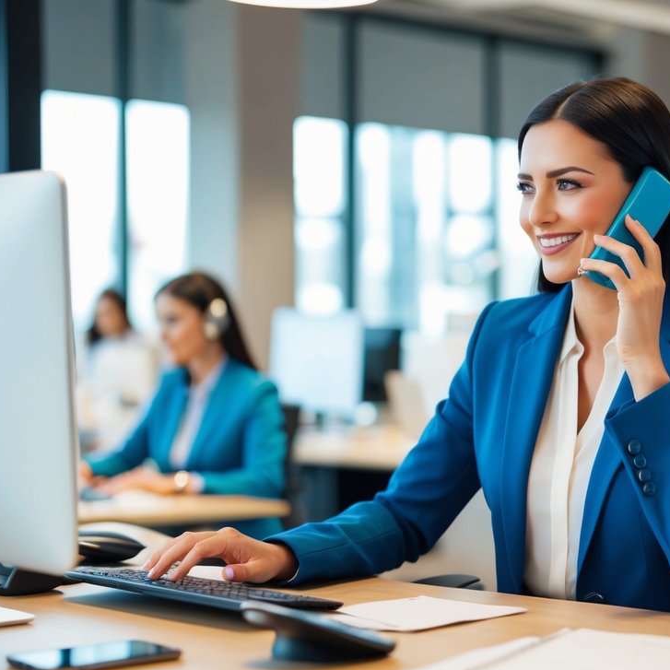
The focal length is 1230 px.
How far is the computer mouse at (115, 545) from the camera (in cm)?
191.7
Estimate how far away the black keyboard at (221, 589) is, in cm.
153.4
